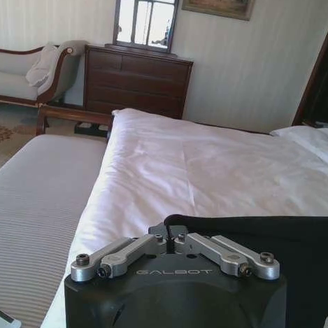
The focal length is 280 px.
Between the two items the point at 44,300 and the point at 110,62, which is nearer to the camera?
the point at 44,300

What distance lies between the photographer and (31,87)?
9.264ft

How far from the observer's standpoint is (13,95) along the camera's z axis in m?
2.80

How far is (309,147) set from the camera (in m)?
1.65

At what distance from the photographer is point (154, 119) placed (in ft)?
5.25

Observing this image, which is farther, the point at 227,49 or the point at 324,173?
the point at 227,49

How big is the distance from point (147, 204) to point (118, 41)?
2.94 metres

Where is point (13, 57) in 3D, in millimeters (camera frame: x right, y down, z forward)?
(-1802, -1274, 3207)

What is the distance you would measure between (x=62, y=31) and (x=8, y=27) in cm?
62.0

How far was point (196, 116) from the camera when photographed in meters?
3.74

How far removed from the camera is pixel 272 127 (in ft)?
12.62

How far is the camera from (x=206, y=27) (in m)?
3.29

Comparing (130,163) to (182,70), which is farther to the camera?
(182,70)

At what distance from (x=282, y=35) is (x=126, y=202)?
3.40 m

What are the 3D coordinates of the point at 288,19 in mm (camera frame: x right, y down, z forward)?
(1444, -1695, 3298)

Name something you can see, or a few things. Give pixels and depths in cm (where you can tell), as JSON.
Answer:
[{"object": "bed", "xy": [205, 170], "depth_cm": 111.3}, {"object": "black fabric", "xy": [304, 261]}]

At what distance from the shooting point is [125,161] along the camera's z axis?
43.35 inches

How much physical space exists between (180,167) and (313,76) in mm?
3143
